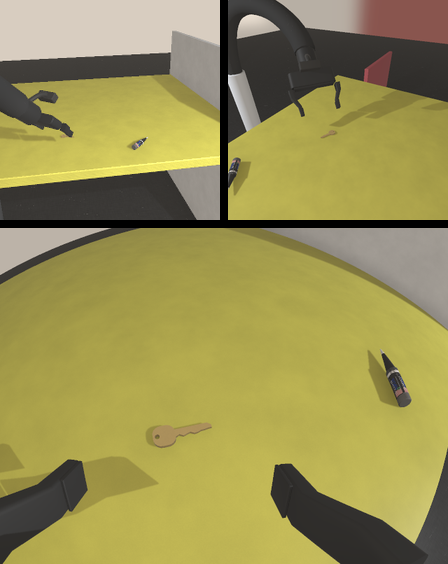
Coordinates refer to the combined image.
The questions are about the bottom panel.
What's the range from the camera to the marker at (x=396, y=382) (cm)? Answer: 22.4
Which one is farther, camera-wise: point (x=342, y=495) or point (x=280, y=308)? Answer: point (x=280, y=308)
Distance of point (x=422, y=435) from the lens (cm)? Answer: 19.9
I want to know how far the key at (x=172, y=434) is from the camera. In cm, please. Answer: 18.1
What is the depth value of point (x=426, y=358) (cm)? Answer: 28.8
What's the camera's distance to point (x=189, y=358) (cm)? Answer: 23.8
